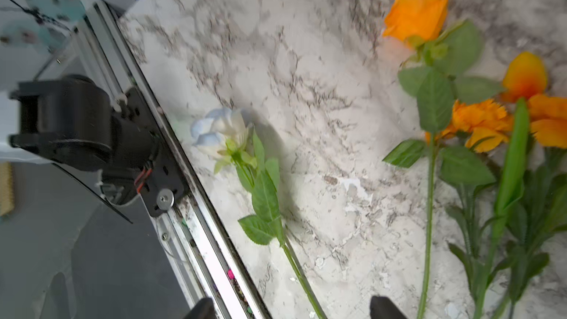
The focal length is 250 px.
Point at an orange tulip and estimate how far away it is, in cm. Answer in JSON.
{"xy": [416, 16], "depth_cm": 24.4}
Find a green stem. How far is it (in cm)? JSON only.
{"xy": [289, 251], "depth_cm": 31.1}
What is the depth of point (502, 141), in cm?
22.8
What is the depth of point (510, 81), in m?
0.239
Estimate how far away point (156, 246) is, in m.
0.359
